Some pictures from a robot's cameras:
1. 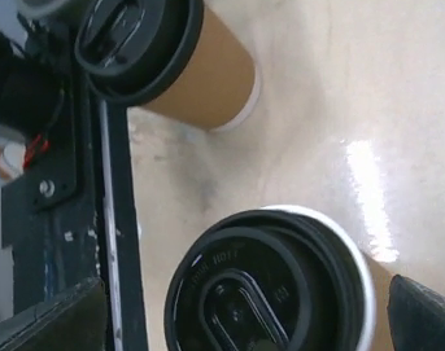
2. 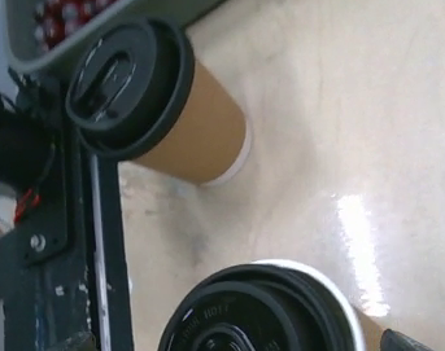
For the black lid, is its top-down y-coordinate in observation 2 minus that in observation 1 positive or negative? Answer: Positive
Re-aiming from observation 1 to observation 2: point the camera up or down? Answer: Up
